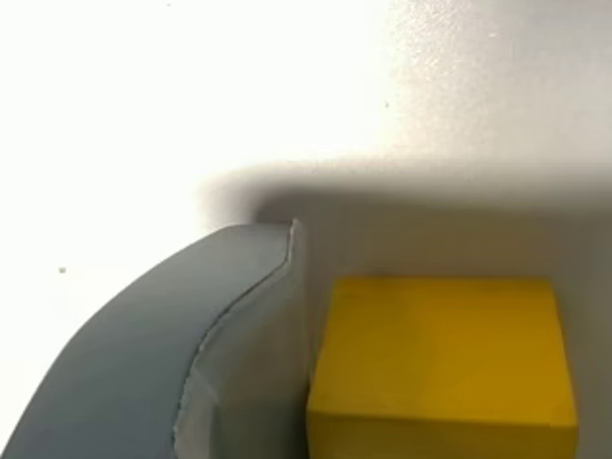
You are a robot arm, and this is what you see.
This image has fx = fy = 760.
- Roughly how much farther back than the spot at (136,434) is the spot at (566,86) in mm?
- 45 millimeters
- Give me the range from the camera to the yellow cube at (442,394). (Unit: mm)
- 114 millimeters
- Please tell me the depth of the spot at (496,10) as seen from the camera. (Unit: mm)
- 119 millimeters
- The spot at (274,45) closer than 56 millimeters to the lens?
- no
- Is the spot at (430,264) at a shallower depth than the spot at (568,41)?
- no
